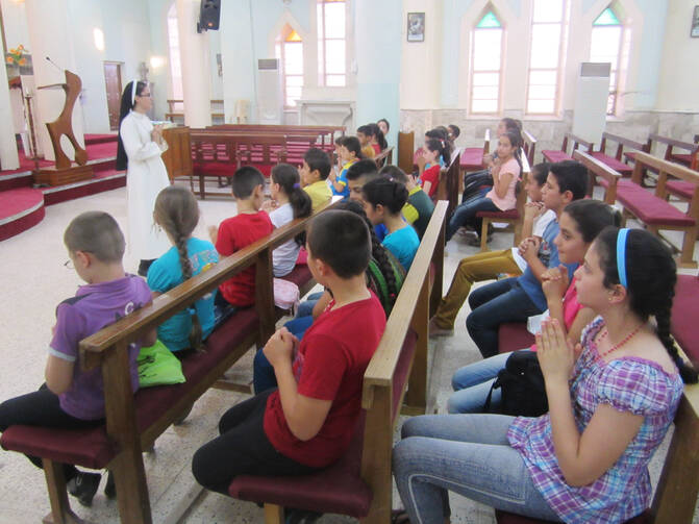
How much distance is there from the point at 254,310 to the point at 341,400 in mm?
1361

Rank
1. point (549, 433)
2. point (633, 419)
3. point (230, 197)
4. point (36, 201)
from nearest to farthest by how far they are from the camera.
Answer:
1. point (633, 419)
2. point (549, 433)
3. point (36, 201)
4. point (230, 197)

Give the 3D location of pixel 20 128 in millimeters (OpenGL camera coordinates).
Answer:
(-7024, 2845, -12172)

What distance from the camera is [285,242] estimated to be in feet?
10.3

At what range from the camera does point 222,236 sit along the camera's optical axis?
9.70ft

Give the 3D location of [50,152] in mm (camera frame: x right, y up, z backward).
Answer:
(-4823, 1765, -9203)

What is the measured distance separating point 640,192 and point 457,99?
6931 millimetres

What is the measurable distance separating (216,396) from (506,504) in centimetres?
182

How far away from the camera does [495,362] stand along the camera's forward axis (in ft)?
7.69

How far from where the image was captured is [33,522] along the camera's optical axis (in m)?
2.10

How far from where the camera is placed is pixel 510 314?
110 inches

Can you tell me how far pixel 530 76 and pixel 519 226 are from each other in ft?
28.0

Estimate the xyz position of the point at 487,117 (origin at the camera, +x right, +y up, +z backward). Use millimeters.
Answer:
(2981, 3139, -12367)

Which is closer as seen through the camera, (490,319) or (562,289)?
(562,289)

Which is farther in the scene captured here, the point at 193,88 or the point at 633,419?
the point at 193,88

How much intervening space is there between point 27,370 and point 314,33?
45.1ft

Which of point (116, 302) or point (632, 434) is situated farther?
point (116, 302)

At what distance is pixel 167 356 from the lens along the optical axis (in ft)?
7.11

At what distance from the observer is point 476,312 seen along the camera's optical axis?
114 inches

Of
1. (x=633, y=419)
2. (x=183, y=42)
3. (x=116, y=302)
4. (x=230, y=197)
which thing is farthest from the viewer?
(x=183, y=42)

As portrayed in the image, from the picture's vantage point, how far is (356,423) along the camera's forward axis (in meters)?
1.89

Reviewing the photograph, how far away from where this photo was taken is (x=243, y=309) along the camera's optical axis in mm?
2898

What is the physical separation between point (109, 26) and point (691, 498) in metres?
18.0
